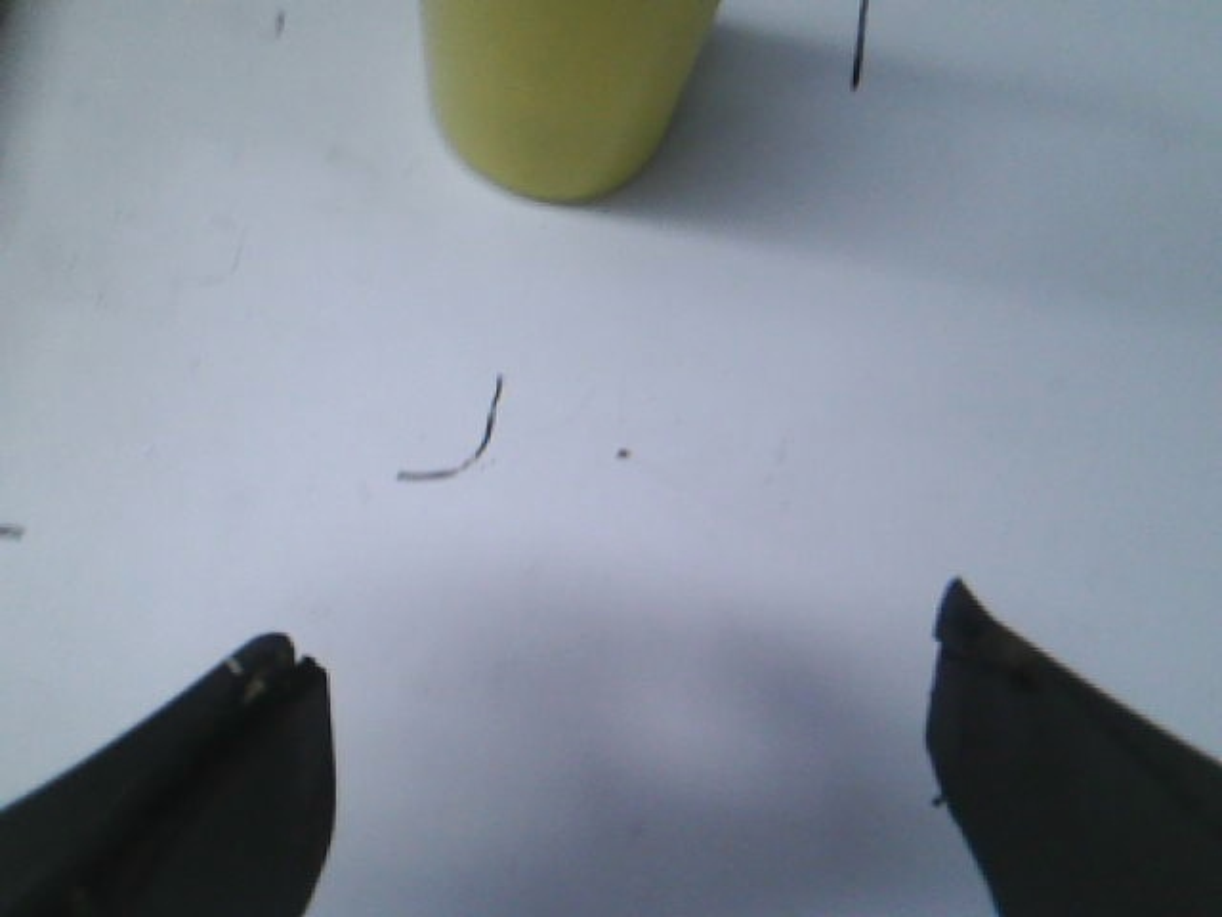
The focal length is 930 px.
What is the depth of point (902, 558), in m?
0.241
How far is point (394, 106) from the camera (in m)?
0.244
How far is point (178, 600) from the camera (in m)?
0.216
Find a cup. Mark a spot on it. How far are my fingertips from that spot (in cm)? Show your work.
Where the fingertips would meet: at (623, 692), depth ≈ 11.7 cm
Cup: at (554, 94), depth ≈ 19.7 cm
Ahead = object depth − fingertip depth = 19.7 − 11.7 = 8.0 cm
Right of the fingertips ≈ -1.4 cm
Down from the fingertips ≈ -10.4 cm
Distance = √(ahead² + right² + down²) = √(8.0² + (-1.4)² + (-10.4)²) = 13.2 cm
